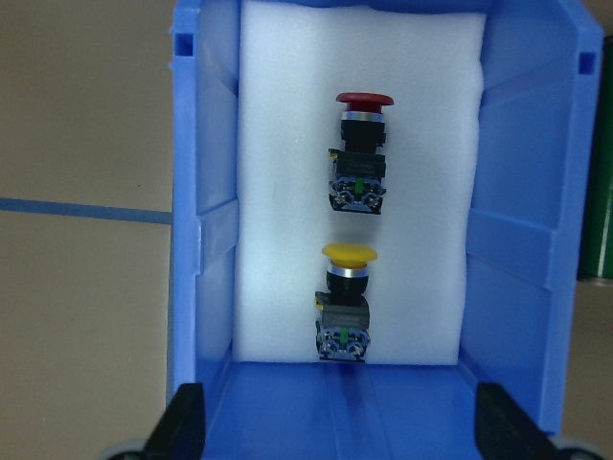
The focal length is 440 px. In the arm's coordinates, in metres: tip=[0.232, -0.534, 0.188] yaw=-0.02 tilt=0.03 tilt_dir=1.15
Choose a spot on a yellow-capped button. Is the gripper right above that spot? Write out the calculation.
Yellow-capped button: pixel (346, 254)
Where the gripper would land: (326, 296)
Offset right in the image ≈ 0.013 m
Offset up in the image ≈ 0.030 m
Image right, in the arm's axes = (cos(yaw), sin(yaw)) = (cos(-0.02), sin(-0.02)) = (1.000, -0.020)
Image up, in the arm's axes = (-sin(yaw), cos(yaw)) = (0.020, 1.000)
Move = offset right × image right + offset up × image up = 0.013 × (1.000, -0.020) + 0.030 × (0.020, 1.000) = (0.014, 0.030) m
New position = tip + move = (0.232, -0.534) + (0.014, 0.030) = (0.246, -0.504) m
Distance to move = √(0.014² + 0.030²) = 0.033 m
Lined up (within 0.02 m)? 0.033 ≥ 0.02, so no
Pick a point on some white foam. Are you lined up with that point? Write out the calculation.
White foam: pixel (305, 55)
Where the gripper would land: (326, 296)
Offset right in the image ≈ -0.011 m
Offset up in the image ≈ 0.167 m
Image right, in the arm's axes = (cos(yaw), sin(yaw)) = (cos(-0.02), sin(-0.02)) = (1.000, -0.020)
Image up, in the arm's axes = (-sin(yaw), cos(yaw)) = (0.020, 1.000)
Move = offset right × image right + offset up × image up = -0.011 × (1.000, -0.020) + 0.167 × (0.020, 1.000) = (-0.008, 0.167) m
New position = tip + move = (0.232, -0.534) + (-0.008, 0.167) = (0.224, -0.367) m
Distance to move = √((-0.008)² + 0.167²) = 0.167 m
Lined up (within 0.02 m)? 0.167 ≥ 0.02, so no
